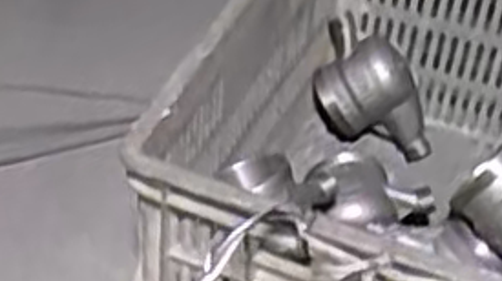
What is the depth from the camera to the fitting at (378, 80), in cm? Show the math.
Edges: (347, 16), (347, 141)
True size across the view ≈ 12.5 cm
Size in pixels = 141 − 16 = 125 px
Focal length ≈ 1130 px
Depth = focal length × true size ÷ size in pixels = 1130 × 12.5 ÷ 125 = 113.0 cm
